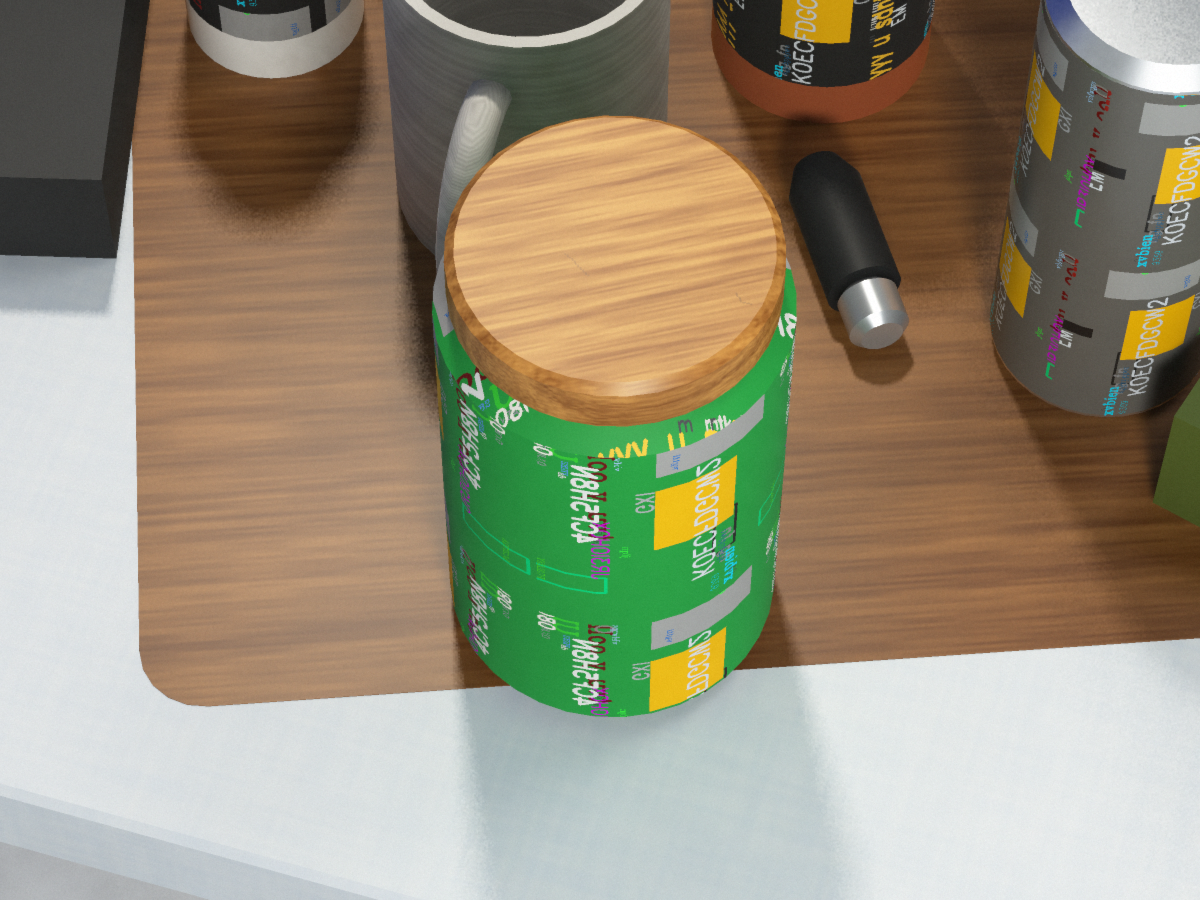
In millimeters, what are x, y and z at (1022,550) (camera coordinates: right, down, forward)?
(99, 23, 856)

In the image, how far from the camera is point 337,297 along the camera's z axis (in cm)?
89.3

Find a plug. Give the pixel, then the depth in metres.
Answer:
(848, 249), 0.879 metres

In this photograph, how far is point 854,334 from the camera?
2.870ft

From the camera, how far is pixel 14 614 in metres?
0.846

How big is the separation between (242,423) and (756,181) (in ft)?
0.594

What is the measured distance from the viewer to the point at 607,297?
0.728 metres

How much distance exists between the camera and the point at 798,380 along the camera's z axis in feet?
2.889

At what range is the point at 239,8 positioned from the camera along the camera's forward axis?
90.6 centimetres

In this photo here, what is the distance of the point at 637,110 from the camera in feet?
2.803

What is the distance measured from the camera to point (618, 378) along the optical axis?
0.718 metres

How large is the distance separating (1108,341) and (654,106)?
12.0cm

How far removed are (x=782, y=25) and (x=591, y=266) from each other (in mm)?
180

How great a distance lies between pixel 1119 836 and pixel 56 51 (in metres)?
0.317

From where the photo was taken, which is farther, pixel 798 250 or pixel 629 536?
pixel 798 250

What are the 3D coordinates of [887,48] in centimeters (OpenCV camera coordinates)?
(7.1, -9.9, 90.2)

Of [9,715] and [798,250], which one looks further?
[798,250]

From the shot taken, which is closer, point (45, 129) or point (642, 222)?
point (642, 222)
